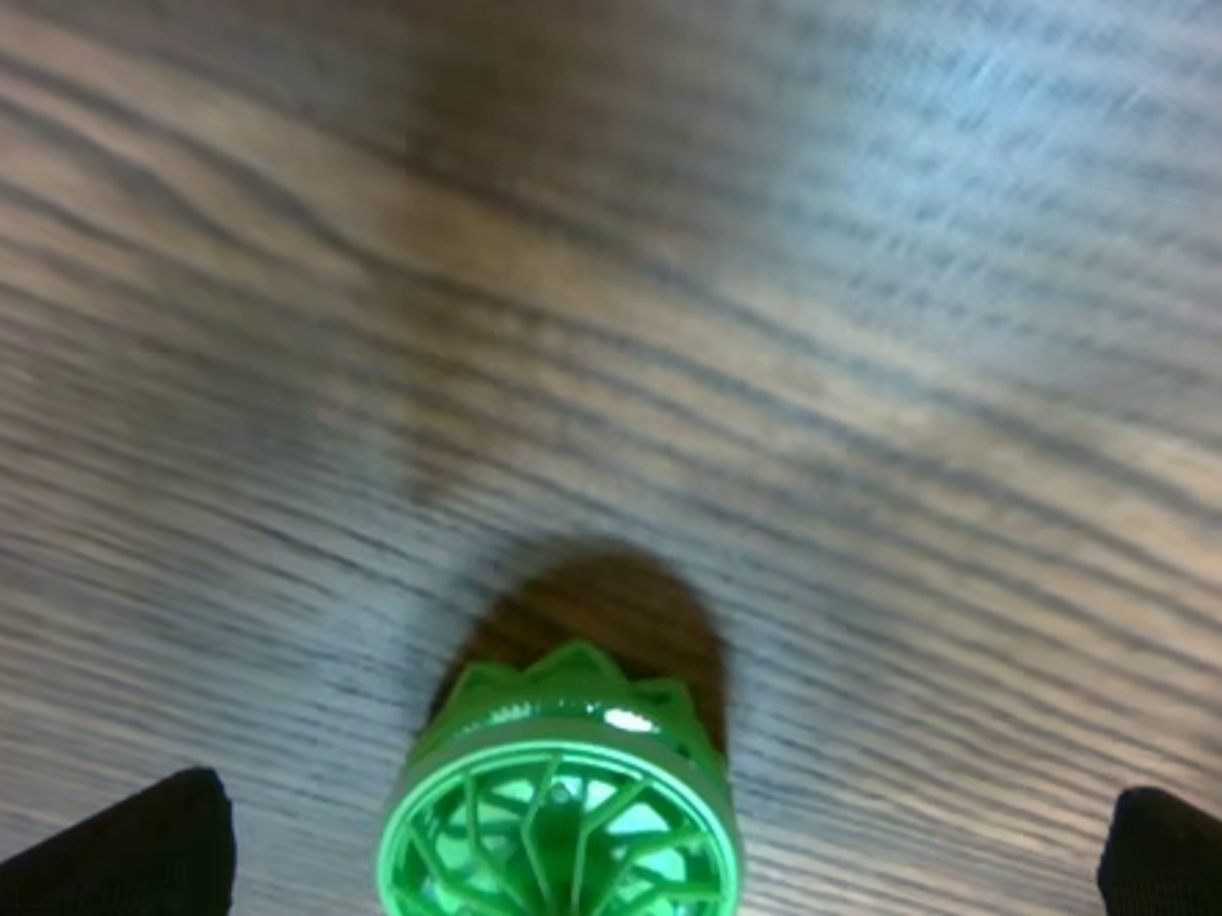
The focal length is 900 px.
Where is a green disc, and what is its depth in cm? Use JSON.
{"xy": [564, 853], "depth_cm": 11.9}
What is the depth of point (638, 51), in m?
0.106
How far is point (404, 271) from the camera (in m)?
0.115
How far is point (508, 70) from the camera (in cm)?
10.6
